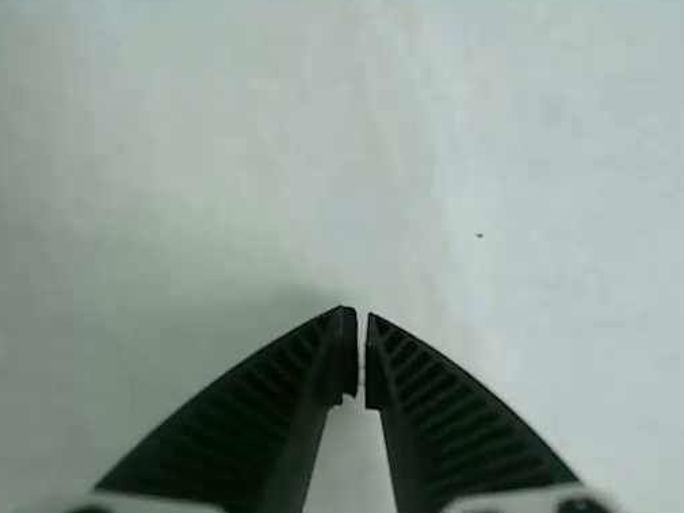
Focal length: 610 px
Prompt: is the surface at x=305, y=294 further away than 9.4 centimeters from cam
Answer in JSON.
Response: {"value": true}

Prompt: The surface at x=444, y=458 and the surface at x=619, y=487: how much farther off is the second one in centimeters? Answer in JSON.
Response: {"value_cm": 4.7}

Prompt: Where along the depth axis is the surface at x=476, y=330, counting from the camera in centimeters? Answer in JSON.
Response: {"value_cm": 13.2}

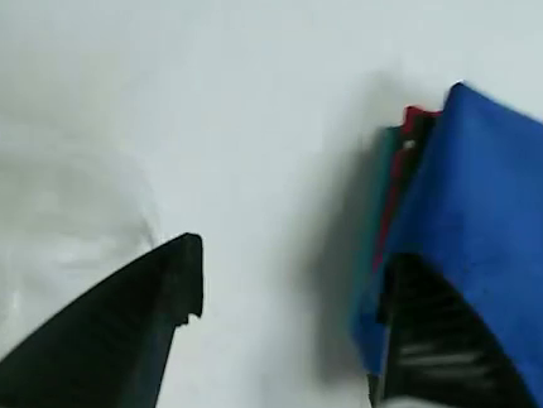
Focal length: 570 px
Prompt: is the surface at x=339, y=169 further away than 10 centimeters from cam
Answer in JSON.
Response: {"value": true}

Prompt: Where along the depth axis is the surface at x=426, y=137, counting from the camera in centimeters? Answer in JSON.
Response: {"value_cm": 27.2}

